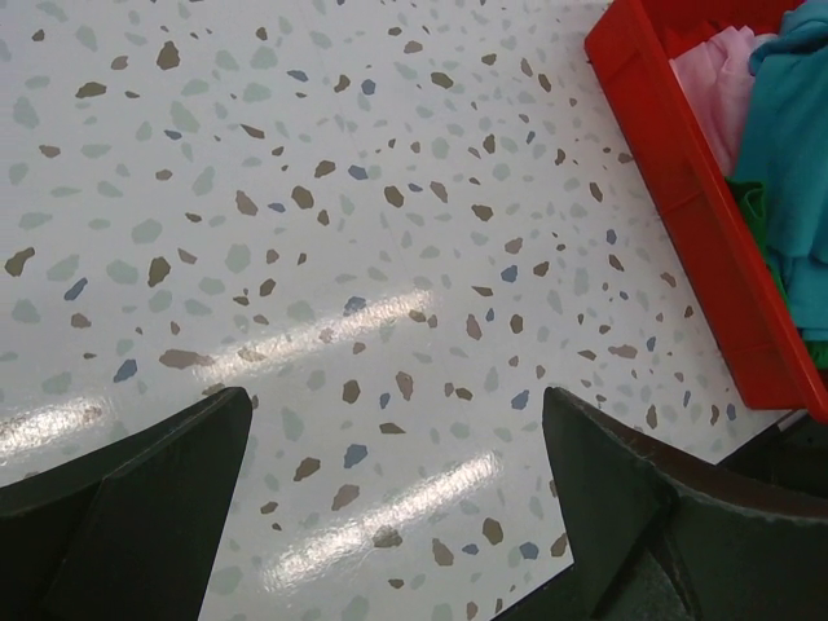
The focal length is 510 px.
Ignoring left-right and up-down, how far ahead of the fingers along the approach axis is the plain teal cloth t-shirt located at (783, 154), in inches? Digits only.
11.9
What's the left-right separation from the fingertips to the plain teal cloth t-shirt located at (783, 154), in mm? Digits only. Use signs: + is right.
+317
